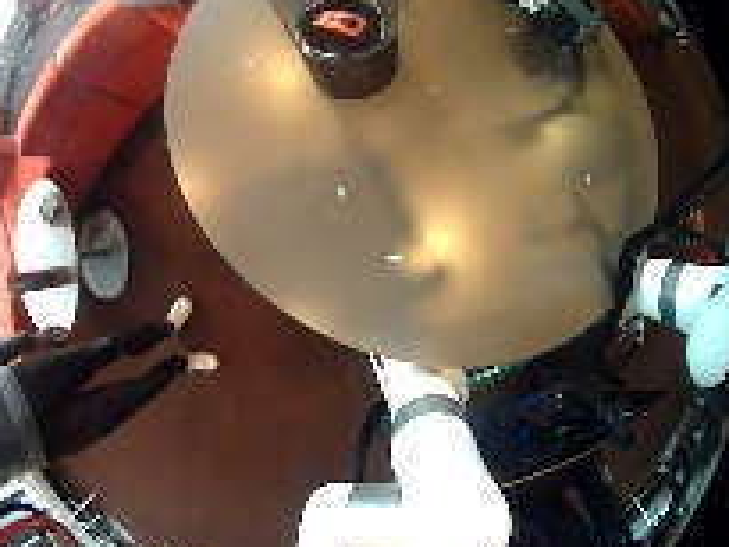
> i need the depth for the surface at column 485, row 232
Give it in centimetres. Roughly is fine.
33
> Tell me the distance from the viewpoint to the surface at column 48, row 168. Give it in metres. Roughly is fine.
0.66
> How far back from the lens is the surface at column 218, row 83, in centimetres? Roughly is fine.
31
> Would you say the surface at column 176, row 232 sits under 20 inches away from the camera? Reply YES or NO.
NO
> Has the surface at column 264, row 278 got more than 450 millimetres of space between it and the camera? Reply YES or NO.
NO
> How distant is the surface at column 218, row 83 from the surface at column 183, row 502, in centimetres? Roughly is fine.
273
